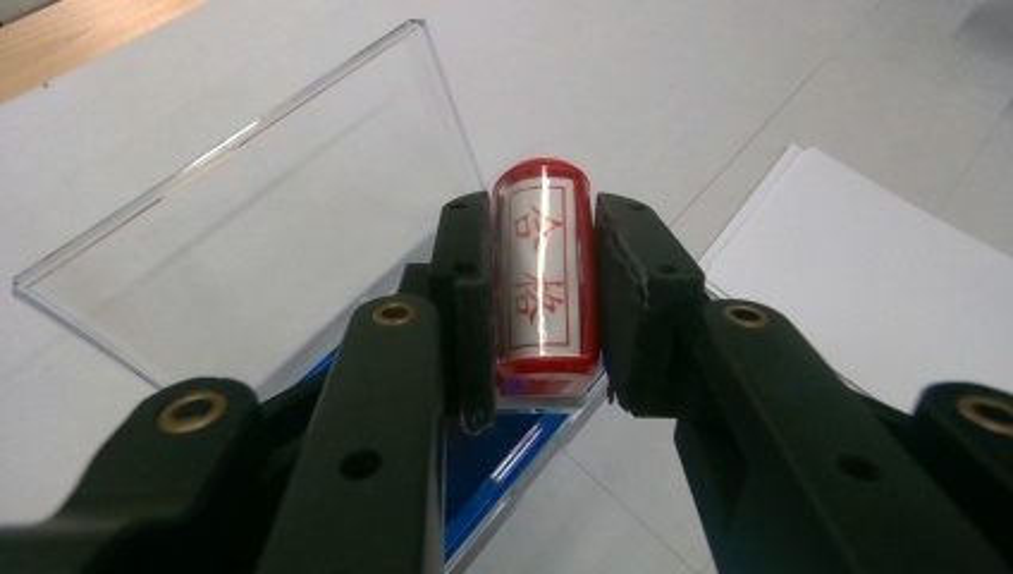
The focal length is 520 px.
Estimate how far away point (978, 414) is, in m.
0.063
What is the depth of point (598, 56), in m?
0.299
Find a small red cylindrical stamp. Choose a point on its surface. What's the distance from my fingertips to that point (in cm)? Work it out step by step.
Where the fingertips would meet: at (529, 264), depth ≈ 10.8 cm
Small red cylindrical stamp: at (543, 228), depth ≈ 10.4 cm
Ahead = object depth - fingertip depth = 10.4 - 10.8 = -0.4 cm
Right of the fingertips ≈ 0.3 cm
Down from the fingertips ≈ -0.7 cm
Straight-line distance = √(ahead² + right² + down²) = √((-0.4)² + 0.3² + (-0.7)²) = 0.9 cm
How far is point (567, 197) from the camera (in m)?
0.106
